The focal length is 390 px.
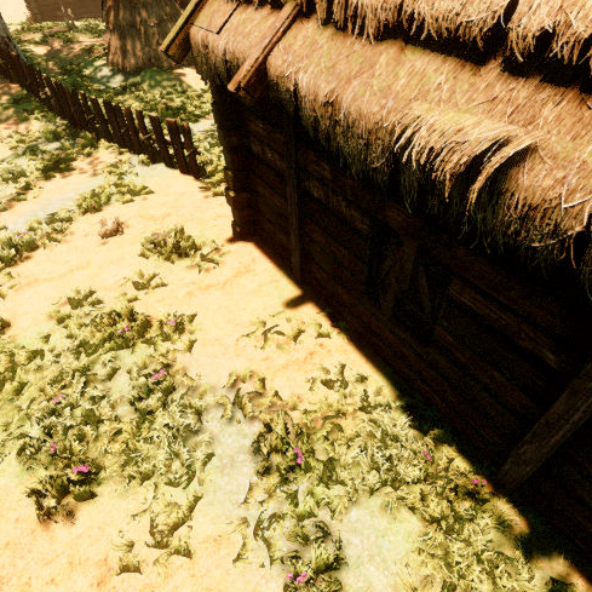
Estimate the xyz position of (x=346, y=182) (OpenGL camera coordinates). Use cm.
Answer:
(58, 129, -428)

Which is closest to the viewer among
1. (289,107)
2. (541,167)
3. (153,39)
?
(541,167)

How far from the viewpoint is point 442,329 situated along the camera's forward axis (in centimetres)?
409

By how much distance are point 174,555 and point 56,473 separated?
1563mm

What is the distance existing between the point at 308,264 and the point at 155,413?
303 centimetres

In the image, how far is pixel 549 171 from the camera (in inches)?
84.5

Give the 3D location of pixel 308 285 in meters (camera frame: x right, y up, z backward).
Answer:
(0.21, 0.20, -6.55)

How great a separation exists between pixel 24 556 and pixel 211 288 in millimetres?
3955

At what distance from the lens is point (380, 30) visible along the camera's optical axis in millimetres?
3148

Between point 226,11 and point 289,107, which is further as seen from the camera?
point 226,11

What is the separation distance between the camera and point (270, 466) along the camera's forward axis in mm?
4604

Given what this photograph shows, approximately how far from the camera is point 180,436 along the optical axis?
4.78 m

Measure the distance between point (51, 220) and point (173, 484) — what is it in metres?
6.42

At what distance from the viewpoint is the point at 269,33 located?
3860mm

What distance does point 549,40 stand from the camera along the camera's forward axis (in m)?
2.26

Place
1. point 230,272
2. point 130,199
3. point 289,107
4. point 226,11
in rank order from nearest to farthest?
1. point 289,107
2. point 226,11
3. point 230,272
4. point 130,199

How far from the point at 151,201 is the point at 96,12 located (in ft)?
98.3

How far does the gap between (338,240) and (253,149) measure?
218cm

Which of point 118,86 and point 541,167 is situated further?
point 118,86

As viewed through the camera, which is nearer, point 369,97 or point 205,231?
point 369,97

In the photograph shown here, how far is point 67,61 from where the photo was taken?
1475cm

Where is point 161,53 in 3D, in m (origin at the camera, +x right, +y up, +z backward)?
(-4.71, 8.53, -13.27)

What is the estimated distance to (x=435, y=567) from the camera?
3837mm
